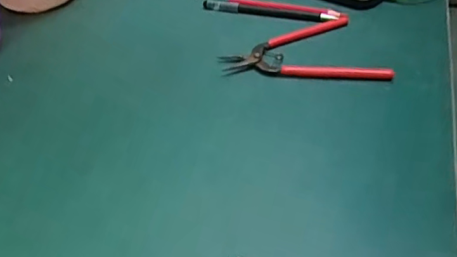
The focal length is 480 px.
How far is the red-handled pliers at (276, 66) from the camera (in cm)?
46.9
